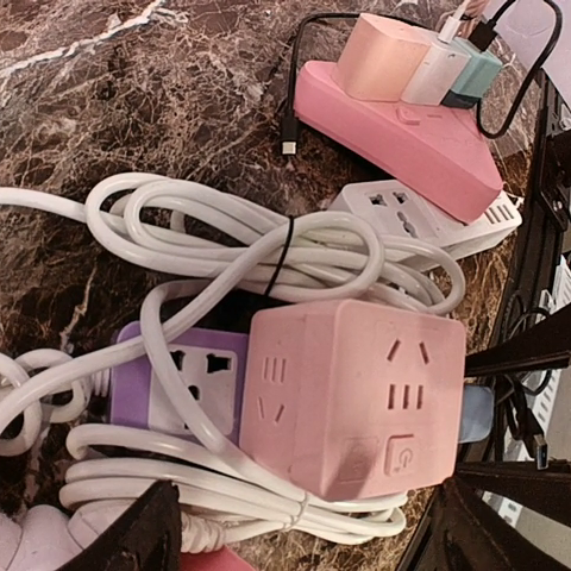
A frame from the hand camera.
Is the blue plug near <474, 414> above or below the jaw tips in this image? Above
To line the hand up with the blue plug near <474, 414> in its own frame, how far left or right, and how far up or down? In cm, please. 6.9 to the right, then 2.5 down
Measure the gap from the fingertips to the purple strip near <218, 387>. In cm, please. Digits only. 7.2
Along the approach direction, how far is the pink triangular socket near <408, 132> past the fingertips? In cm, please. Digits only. 15.7
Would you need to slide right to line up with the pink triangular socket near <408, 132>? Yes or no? Yes
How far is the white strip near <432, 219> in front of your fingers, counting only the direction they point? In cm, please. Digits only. 15.4
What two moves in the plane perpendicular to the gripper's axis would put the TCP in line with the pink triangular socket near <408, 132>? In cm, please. 5.3 to the right, then 8.0 up
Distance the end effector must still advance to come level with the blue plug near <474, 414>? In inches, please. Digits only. 2.3
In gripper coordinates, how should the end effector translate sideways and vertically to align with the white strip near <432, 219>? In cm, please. 7.0 to the right, then 3.2 up
